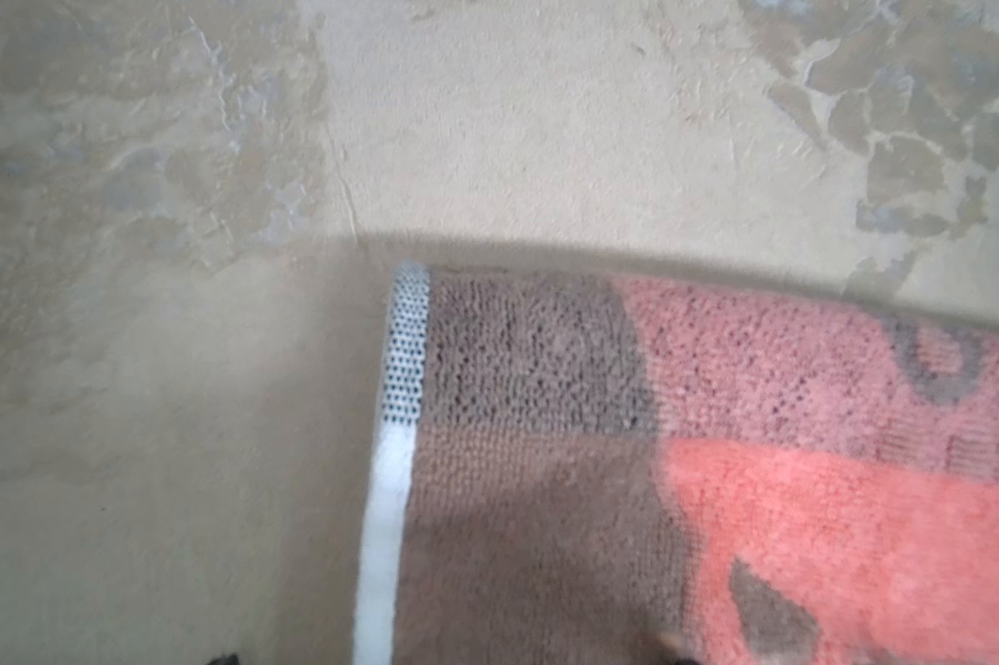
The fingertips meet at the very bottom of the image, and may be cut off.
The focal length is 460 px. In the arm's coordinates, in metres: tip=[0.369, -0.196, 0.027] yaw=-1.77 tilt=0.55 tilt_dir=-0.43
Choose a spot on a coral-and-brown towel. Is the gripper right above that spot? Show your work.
Coral-and-brown towel: at (847, 490)
Where the gripper would land: (442, 611)
Offset right in the picture ≈ 0.088 m
Offset up in the picture ≈ 0.027 m
Picture right, in the arm's axes = (cos(yaw), sin(yaw)) = (cos(-1.77), sin(-1.77)) = (-0.198, -0.980)
Picture up, in the arm's axes = (-sin(yaw), cos(yaw)) = (0.980, -0.198)
Move = offset right × picture right + offset up × picture up = 0.088 × (-0.198, -0.980) + 0.027 × (0.980, -0.198) = (0.009, -0.092) m
Target = tip + move = (0.369, -0.196) + (0.009, -0.092) = (0.378, -0.288) m
Distance to move = √(0.009² + (-0.092)²) = 0.092 m
Lined up (within 0.02 m)? 0.092 ≥ 0.02, so no
